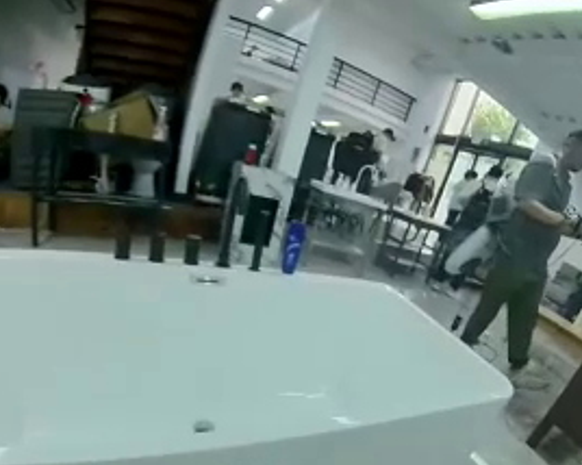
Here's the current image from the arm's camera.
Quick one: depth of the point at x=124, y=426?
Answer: 0.90 m
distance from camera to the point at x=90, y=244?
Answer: 2.63 m
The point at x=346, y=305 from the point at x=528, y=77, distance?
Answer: 4.32 m
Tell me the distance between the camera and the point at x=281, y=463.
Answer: 0.44 m
